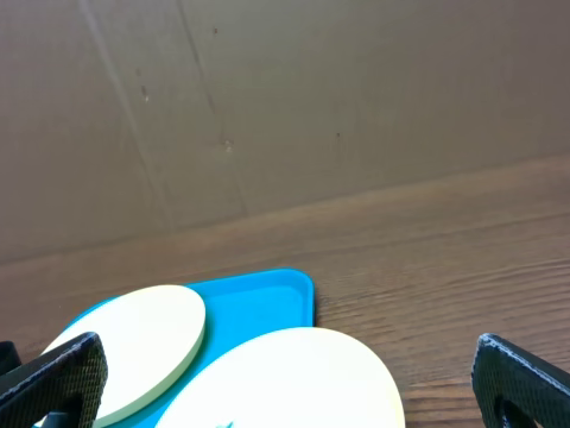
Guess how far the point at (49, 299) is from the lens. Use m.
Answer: Depth: 0.573 metres.
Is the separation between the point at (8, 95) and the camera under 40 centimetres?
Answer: No.
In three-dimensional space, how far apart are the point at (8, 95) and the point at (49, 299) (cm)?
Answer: Approximately 33.9 centimetres.
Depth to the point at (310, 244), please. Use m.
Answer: Close to 0.514 metres.
